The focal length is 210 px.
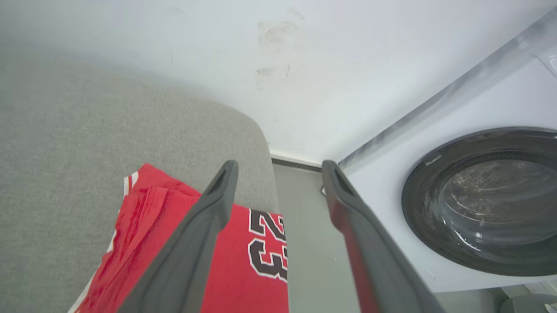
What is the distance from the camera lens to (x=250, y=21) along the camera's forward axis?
0.404 m

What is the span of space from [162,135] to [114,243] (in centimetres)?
15.9

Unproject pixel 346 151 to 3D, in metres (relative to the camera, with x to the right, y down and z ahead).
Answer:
(0.254, -0.011, 0.781)

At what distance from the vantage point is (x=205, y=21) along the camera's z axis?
1.302ft

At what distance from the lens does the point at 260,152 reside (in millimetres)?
395

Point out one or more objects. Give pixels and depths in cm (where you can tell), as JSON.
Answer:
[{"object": "white washing machine", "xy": [435, 144], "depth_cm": 55.5}, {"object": "garment", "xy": [244, 256], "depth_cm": 23.4}, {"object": "dark round door", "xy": [491, 200]}]

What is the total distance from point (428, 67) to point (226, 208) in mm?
643

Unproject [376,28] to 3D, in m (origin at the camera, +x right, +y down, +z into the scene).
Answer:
(0.208, -0.264, 0.438)

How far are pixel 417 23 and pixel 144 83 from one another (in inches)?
21.43

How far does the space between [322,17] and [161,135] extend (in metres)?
0.367

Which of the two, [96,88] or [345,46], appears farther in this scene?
[345,46]

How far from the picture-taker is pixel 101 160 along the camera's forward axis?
236mm

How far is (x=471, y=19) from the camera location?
435mm

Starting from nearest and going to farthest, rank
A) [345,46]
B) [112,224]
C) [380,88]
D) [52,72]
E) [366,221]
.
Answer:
[366,221] < [112,224] < [52,72] < [345,46] < [380,88]

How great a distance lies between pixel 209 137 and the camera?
343mm

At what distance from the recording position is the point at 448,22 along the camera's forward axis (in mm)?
439

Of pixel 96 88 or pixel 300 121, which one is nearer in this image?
pixel 96 88

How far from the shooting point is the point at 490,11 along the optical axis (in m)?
0.421
